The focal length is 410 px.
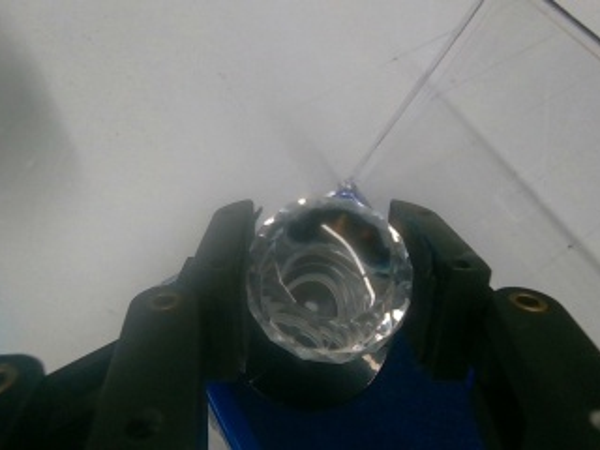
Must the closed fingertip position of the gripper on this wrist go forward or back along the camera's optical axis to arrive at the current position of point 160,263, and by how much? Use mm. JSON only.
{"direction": "forward", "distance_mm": 47}

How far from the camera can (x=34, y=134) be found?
0.180m

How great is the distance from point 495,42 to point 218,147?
0.519 ft

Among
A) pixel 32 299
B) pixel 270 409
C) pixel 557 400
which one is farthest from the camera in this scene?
pixel 32 299

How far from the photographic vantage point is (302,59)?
207 mm

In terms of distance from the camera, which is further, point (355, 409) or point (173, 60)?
point (173, 60)

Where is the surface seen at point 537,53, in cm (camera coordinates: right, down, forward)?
(12.5, -9.1, 21.7)

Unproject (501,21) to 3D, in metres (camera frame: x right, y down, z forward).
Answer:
(0.111, -0.112, 0.226)

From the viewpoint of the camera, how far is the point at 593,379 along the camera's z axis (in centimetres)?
5.5

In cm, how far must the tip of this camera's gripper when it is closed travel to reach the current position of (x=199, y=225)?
7.2

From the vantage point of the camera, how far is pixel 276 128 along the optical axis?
0.189 m

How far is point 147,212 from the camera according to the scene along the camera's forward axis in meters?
0.168

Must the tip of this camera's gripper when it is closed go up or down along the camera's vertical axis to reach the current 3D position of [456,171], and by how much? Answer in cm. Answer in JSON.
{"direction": "up", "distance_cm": 3.0}

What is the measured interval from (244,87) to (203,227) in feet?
0.249

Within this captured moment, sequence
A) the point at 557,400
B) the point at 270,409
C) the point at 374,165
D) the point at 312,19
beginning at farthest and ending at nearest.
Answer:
1. the point at 312,19
2. the point at 374,165
3. the point at 270,409
4. the point at 557,400

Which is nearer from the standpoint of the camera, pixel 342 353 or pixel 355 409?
pixel 342 353

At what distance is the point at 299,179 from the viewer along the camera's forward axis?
17.8 cm

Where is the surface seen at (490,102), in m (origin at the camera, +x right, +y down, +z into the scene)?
(0.093, -0.060, 0.202)

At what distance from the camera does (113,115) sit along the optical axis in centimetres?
18.7

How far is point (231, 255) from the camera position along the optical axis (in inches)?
3.23

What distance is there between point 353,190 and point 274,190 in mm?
34

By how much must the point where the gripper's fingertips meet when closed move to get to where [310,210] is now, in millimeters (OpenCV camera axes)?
(-3, -10, -18)

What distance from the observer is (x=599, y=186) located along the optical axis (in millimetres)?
186

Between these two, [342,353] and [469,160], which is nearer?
[342,353]

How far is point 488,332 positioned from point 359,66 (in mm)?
168

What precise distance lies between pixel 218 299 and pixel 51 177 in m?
0.137

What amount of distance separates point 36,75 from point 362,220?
18.9 centimetres
